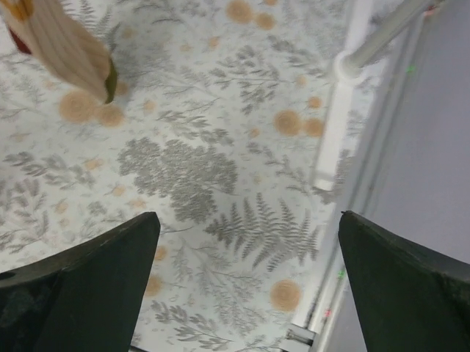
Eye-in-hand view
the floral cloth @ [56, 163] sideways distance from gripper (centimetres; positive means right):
-23.7
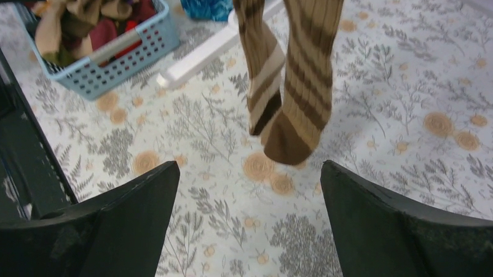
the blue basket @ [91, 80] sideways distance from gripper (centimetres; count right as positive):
-25.5
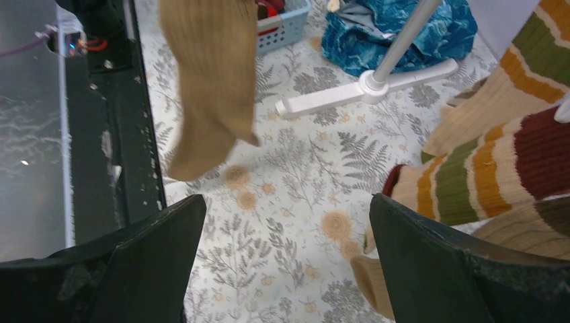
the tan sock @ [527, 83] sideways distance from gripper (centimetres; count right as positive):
24.4
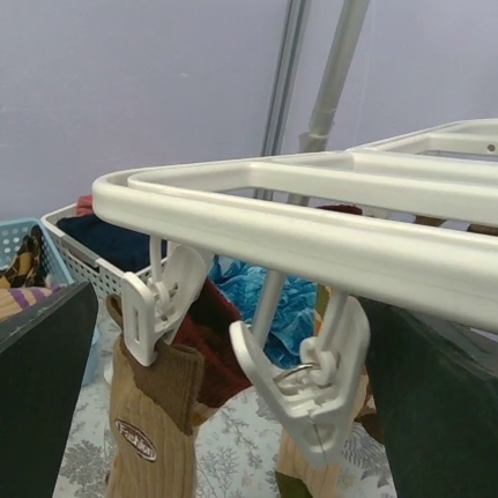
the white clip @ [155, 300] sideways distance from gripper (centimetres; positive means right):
-2.4
